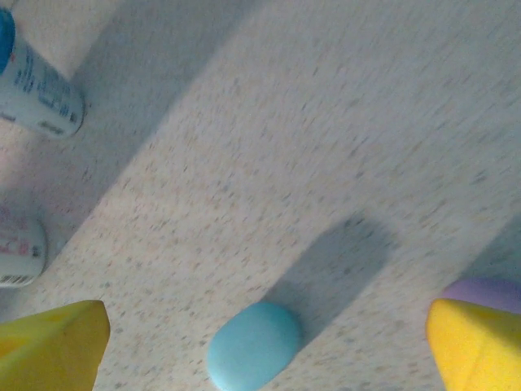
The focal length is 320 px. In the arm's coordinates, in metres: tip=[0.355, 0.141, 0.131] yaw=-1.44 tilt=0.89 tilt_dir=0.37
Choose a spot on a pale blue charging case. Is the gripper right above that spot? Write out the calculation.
Pale blue charging case: at (252, 347)
Spot straight below the gripper: (320, 325)
Offset right in the image ~ -0.036 m
Offset up in the image ~ -0.011 m
Image right, in the arm's axes = (cos(yaw), sin(yaw)) = (cos(-1.44), sin(-1.44)) = (0.130, -0.991)
Image up, in the arm's axes = (-sin(yaw), cos(yaw)) = (0.991, 0.130)
Move = offset right * image right + offset up * image up = -0.036 * (0.130, -0.991) + (-0.011) * (0.991, 0.130) = (-0.016, 0.034) m
Goal = tip + move = (0.355, 0.141) + (-0.016, 0.034) = (0.339, 0.175) m
Length of the move = sqrt((-0.016)**2 + 0.034**2) = 0.038 m
Lined up (within 0.02 m)? 0.038 >= 0.02, so no
